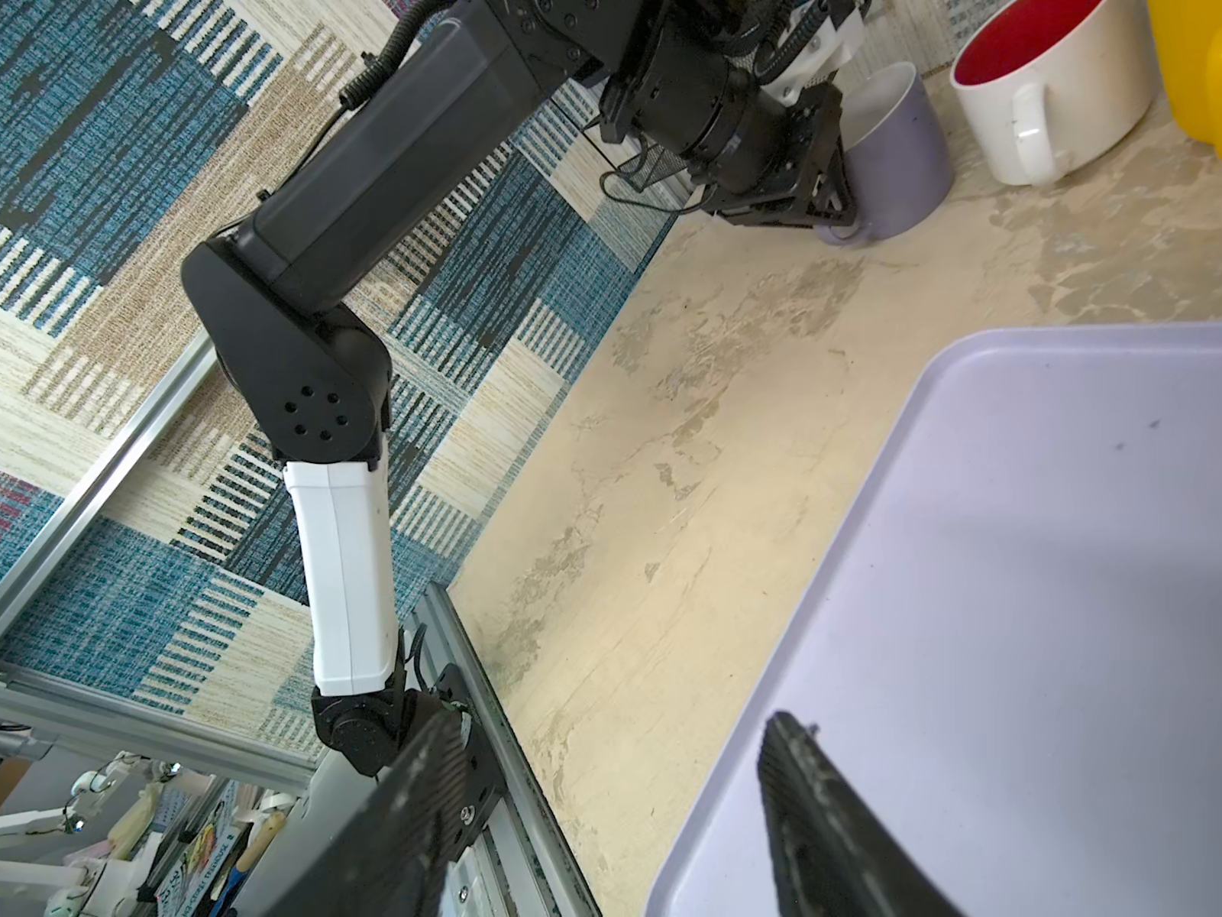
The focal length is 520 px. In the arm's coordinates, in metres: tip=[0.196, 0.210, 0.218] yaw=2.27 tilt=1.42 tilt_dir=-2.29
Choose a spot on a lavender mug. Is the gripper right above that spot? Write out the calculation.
Lavender mug: at (900, 151)
Spot straight below the gripper: below the picture
Error right in the picture: about 0.170 m
Error up in the picture: about 0.376 m
Picture right, in the arm's axes = (cos(yaw), sin(yaw)) = (cos(2.27), sin(2.27)) = (-0.644, 0.765)
Picture up, in the arm's axes = (-sin(yaw), cos(yaw)) = (-0.765, -0.644)
Move = error right * picture right + error up * picture up = 0.170 * (-0.644, 0.765) + 0.376 * (-0.765, -0.644) = (-0.397, -0.112) m
Target = tip + move = (0.196, 0.210) + (-0.397, -0.112) = (-0.201, 0.098) m
Distance to move = sqrt((-0.397)^2 + (-0.112)^2) = 0.412 m
Lined up (within 0.02 m)? 0.412 >= 0.02, so no
